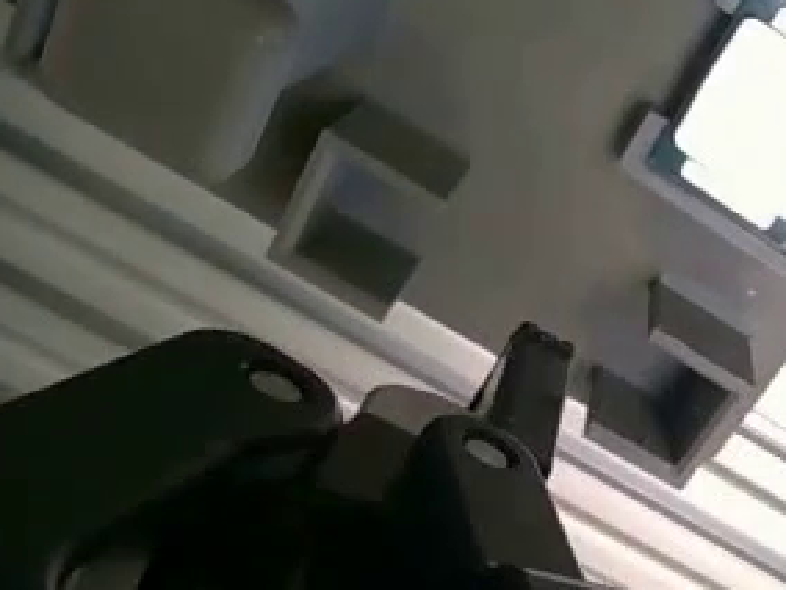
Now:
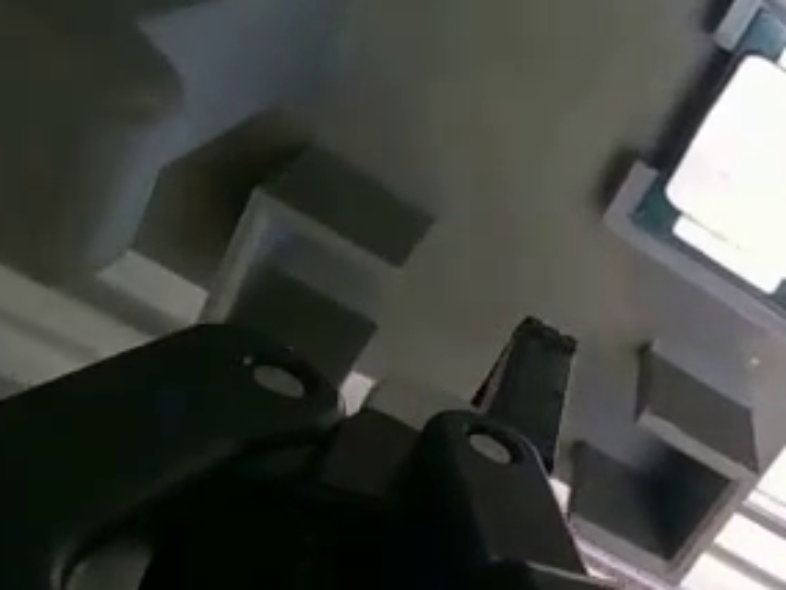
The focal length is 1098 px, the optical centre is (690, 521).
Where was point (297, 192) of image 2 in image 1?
[357, 136]
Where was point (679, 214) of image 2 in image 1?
[686, 158]
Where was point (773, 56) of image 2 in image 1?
[767, 19]
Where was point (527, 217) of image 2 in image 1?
[552, 162]
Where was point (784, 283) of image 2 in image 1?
[778, 220]
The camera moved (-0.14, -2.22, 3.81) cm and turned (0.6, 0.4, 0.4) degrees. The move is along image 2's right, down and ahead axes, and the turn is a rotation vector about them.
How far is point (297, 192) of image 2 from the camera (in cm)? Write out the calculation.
Match in image 1: (357, 136)
Lens distortion: small
Without the rotation = (357, 136) rotated by (-0.6, -0.4, -0.4) degrees = (347, 150)
Parallax in x = 347 − 297 = 50 px
Pixels from centre = 347 − 690 = -343 px
Depth = (focal length × move right − pixels from centre × move ahead) / parallax = (1098 × (-0.14) − (-343) × 3.81) / 50 = (-153.72 − (-1306.83)) / 50 = 1153.11 / 50 = 23.1 cm
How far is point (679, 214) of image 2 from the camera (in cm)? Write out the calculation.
Match in image 1: (686, 158)
Lens distortion: small
Without the rotation = (686, 158) rotated by (-0.6, -0.4, -0.4) degrees = (676, 171)
Parallax in y = 171 − 214 = -43 px
Pixels from centre = 171 − 521 = -350 px
Depth = (focal length × move down − pixels from centre × move ahead) / parallax = (1098 × (-2.22) − (-350) × 3.81) / (-43) = (-2437.56 − (-1333.5)) / (-43) = -1104.06 / (-43) = 25.7 cm
